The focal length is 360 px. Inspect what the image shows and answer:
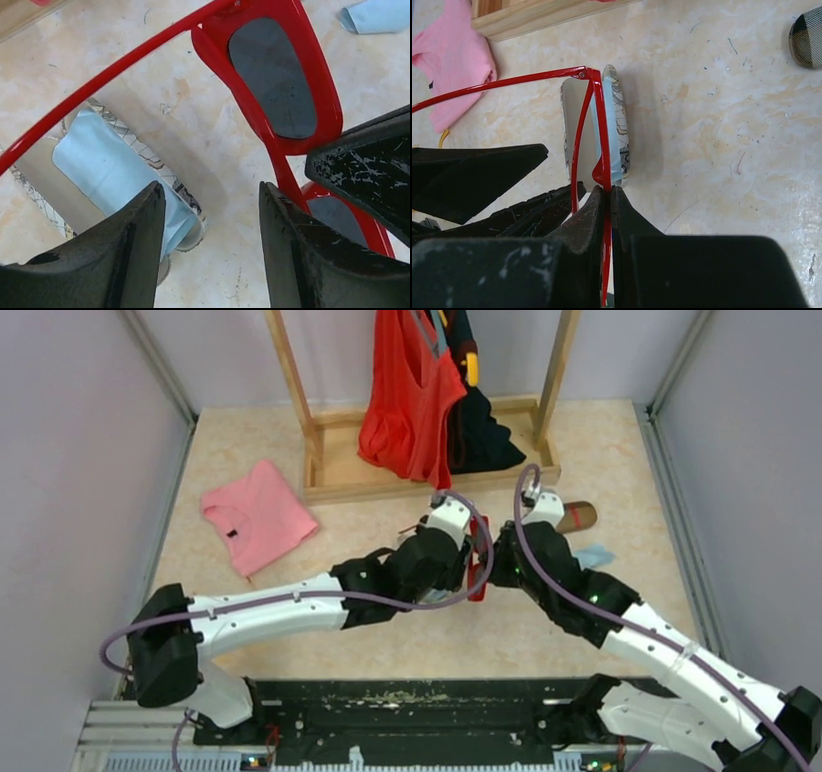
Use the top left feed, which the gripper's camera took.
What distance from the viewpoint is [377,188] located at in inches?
4.60

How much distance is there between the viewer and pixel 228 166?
327mm

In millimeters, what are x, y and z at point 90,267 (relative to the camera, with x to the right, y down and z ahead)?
(-21, 21, 67)

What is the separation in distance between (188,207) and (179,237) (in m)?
0.03

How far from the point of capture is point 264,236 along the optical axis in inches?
5.37

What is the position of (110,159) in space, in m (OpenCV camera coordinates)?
(-0.080, 0.005, 0.306)

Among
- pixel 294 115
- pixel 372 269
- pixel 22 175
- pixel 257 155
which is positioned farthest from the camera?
pixel 257 155

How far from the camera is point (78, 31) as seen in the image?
35.0 centimetres

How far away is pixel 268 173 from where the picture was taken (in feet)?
1.07

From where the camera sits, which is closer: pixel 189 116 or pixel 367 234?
pixel 367 234

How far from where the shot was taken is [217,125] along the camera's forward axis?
1.098 ft

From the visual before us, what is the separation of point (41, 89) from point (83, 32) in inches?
2.73

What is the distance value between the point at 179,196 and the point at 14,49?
0.23 metres

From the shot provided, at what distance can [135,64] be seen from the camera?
34.4 centimetres

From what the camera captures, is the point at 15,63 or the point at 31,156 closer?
the point at 31,156

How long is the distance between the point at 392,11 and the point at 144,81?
0.25m

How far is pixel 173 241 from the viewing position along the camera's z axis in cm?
27.9

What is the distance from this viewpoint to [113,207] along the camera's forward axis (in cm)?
30.8

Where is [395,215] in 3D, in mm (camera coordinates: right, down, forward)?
(62, 20, 115)

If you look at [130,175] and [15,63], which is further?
[15,63]

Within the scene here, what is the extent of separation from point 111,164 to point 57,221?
0.215 feet

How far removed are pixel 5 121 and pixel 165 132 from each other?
148 millimetres

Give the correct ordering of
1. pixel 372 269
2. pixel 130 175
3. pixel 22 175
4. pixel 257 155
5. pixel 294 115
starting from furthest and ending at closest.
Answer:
pixel 257 155, pixel 130 175, pixel 22 175, pixel 294 115, pixel 372 269
